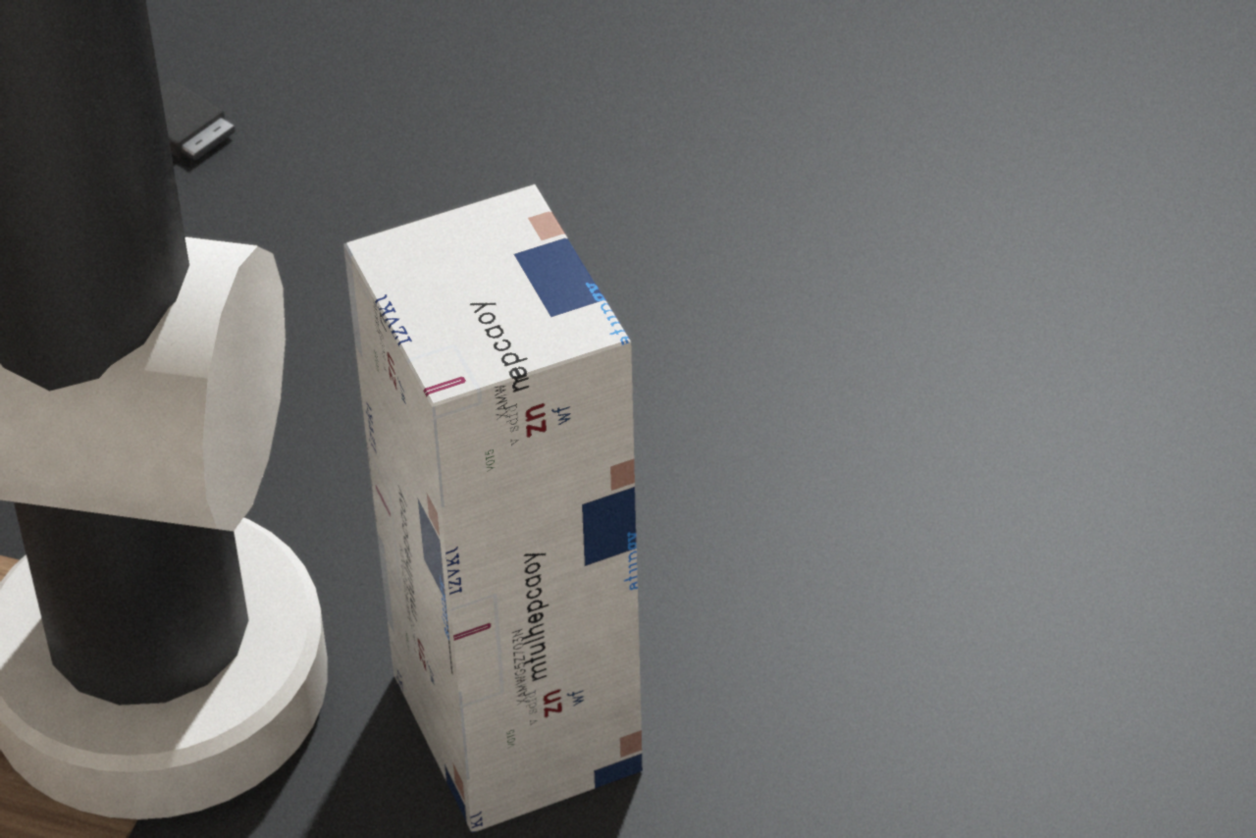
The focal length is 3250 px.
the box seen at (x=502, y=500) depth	100 cm
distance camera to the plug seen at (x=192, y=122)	135 cm
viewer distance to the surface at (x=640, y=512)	121 cm
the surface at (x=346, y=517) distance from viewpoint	121 cm
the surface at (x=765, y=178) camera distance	134 cm
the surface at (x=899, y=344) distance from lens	127 cm
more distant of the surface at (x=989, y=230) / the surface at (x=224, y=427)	The surface at (x=989, y=230)
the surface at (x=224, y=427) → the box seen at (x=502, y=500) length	9 cm
